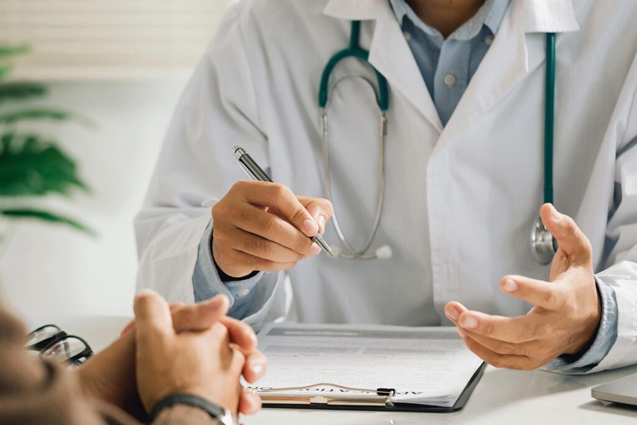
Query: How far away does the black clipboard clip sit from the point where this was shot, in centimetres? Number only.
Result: 97.8
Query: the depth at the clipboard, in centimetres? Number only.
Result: 97.0
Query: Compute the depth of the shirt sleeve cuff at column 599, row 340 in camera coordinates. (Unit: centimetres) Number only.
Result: 103.2
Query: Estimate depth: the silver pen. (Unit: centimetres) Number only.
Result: 115.5
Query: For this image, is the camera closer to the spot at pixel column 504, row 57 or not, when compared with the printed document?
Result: no
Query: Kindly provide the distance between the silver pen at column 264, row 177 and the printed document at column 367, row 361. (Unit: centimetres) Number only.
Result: 22.2
